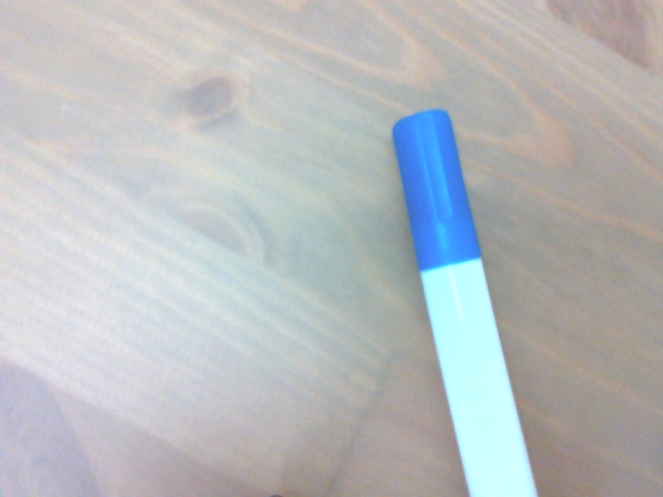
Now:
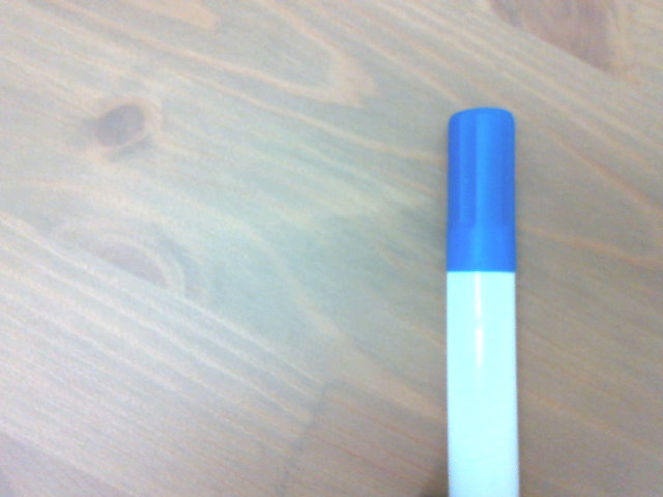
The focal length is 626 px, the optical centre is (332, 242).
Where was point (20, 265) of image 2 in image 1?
[102, 230]
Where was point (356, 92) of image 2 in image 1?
[428, 77]
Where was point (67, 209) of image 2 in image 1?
[151, 177]
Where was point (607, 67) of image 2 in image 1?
[646, 67]
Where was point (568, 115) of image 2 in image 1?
[613, 107]
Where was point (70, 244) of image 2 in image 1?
[154, 211]
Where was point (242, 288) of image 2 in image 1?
[318, 257]
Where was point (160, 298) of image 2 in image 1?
[239, 266]
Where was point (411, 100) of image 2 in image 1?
[477, 87]
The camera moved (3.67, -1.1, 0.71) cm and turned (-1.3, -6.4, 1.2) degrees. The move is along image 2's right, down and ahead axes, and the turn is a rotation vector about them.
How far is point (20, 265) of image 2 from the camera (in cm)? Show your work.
In image 1: (102, 230)
Lens distortion: small
Corrected for the turn = (102, 230) rotated by (1.3, 6.4, -1.2) degrees = (178, 220)
Shift in x = 178 − 20 = 158 px
Pixels from centre = 178 − 332 = -154 px
Depth = (focal length × move right − pixels from centre × move ahead) / shift = (626 × 3.67 − (-154) × 0.71) / 158 = (2297.42 − (-109.34)) / 158 = 2406.76 / 158 = 15.2 cm
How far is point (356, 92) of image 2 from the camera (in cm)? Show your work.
In image 1: (428, 77)
Lens distortion: small
Corrected for the turn = (428, 77) rotated by (1.3, 6.4, -1.2) degrees = (498, 55)
Shift in x = 498 − 356 = 142 px
Pixels from centre = 498 − 332 = 166 px
Depth = (focal length × move right − pixels from centre × move ahead) / shift = (626 × 3.67 − 166 × 0.71) / 142 = (2297.42 − 117.86) / 142 = 2179.56 / 142 = 15.3 cm
